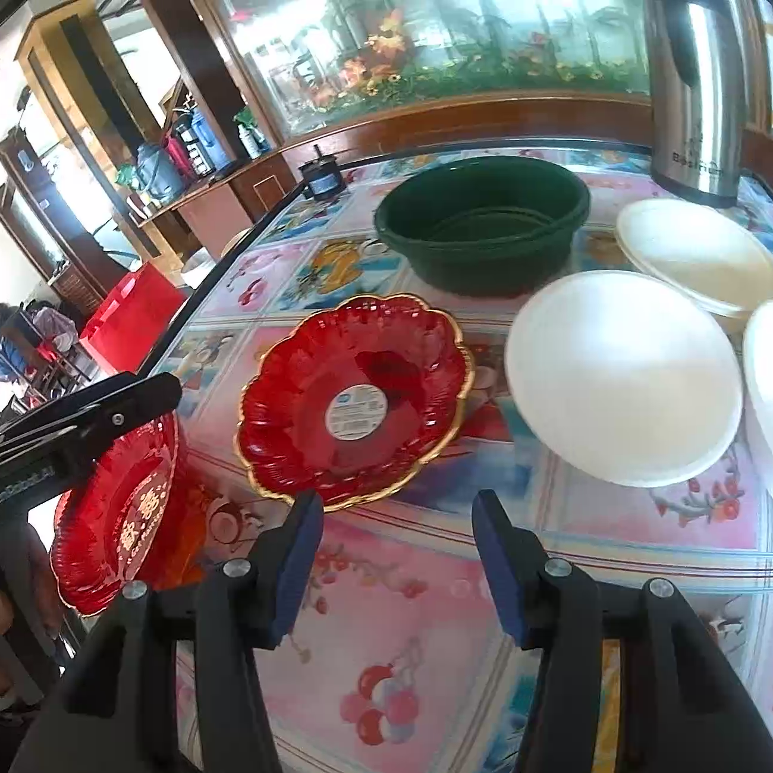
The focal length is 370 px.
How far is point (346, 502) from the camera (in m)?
0.180
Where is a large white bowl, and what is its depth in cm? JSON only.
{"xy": [624, 377], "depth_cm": 19.2}
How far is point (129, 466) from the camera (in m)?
0.282
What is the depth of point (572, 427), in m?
0.158
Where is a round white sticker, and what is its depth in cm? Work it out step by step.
Pixel: (356, 411)
Edges: (326, 427), (385, 397)
Size in pixels = √((385 - 326)² + (427 - 397)²) = 66 px
Physical size ≈ 4.5 cm
Distance from the camera = focal length × physical size / size in pixels = 370 × 4.5 / 66 = 25.2 cm
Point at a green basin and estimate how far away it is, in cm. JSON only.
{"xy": [488, 223], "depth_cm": 32.4}
